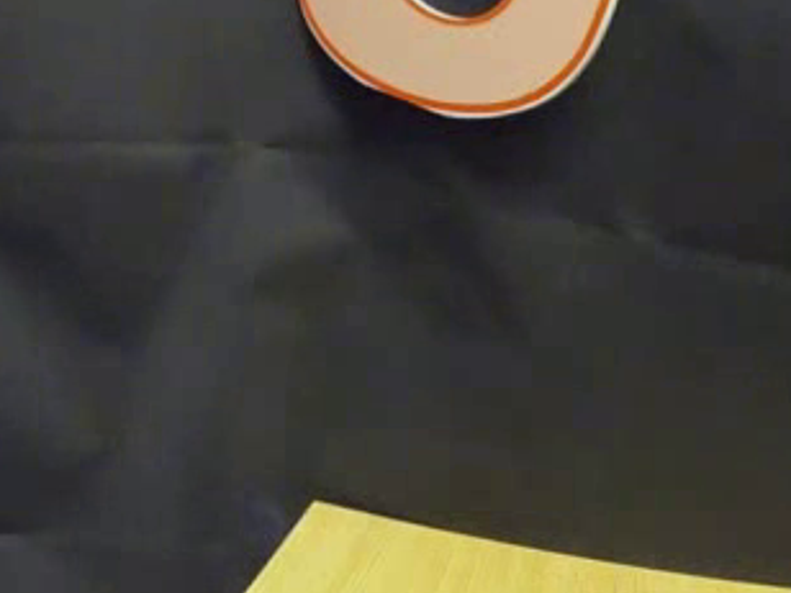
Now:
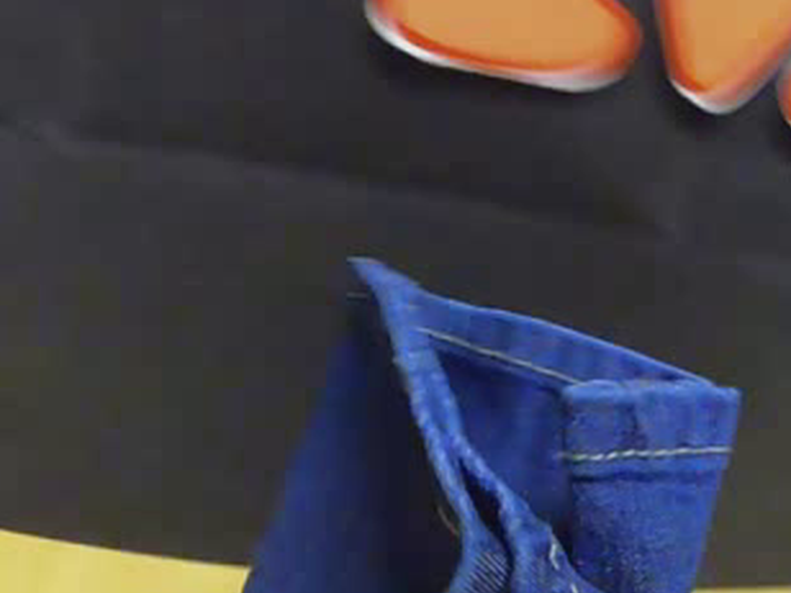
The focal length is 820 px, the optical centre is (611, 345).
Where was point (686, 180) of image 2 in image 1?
out of view
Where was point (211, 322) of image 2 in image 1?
[752, 386]
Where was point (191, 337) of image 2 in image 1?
[732, 397]
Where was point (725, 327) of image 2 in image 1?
out of view
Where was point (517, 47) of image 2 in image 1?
out of view
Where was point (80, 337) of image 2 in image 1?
[640, 392]
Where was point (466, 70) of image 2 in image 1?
out of view
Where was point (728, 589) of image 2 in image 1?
out of view
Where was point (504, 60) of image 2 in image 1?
out of view
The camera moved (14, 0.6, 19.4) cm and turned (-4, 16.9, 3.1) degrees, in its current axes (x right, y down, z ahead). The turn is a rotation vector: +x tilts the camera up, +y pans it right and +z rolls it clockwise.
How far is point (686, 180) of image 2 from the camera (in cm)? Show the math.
In image 1: out of view, so can't triangulate
Depth by eye ≈ 41.4 cm
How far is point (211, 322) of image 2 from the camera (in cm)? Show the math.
In image 1: (752, 386)
Lens distortion: too large to triangulate
Depth by eye ≈ 40.2 cm
